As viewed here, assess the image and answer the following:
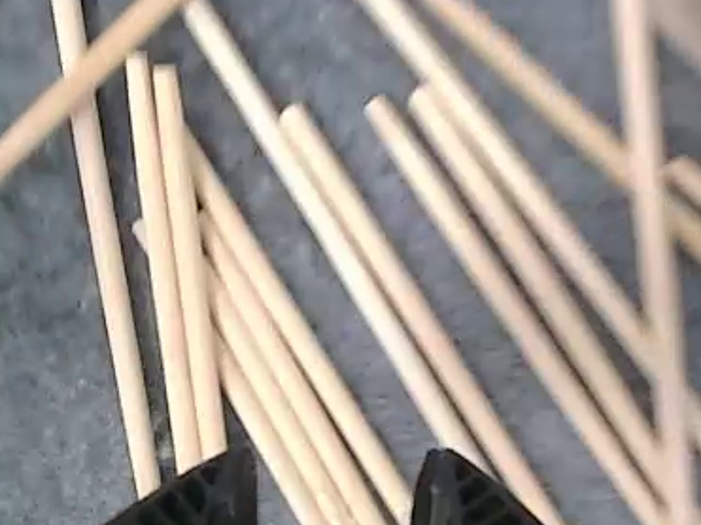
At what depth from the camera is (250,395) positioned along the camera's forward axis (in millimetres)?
185

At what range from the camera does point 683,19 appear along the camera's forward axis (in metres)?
0.17

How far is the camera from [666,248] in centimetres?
18.0

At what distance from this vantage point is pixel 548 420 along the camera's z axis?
189 millimetres

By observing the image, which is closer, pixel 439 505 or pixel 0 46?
pixel 439 505

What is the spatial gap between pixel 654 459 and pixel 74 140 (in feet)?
0.46

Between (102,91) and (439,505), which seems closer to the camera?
(439,505)

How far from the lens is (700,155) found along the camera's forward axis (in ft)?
0.61

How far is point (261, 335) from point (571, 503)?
8.0 centimetres

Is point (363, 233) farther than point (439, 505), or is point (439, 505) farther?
point (363, 233)

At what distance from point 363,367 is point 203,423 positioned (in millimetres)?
37

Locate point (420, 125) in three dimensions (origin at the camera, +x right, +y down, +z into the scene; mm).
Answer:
(14, -28, 180)

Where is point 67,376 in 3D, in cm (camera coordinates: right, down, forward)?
(-6.2, 2.5, 18.4)

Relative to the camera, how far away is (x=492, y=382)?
18.8 centimetres

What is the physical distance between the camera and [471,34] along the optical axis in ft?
0.58

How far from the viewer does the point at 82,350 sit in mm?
184

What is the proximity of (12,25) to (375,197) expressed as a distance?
8.2 cm

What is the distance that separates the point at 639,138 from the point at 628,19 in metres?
0.02

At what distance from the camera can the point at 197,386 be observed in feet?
0.60

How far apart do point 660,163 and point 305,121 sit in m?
0.07

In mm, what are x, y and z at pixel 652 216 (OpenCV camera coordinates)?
(62, -9, 179)
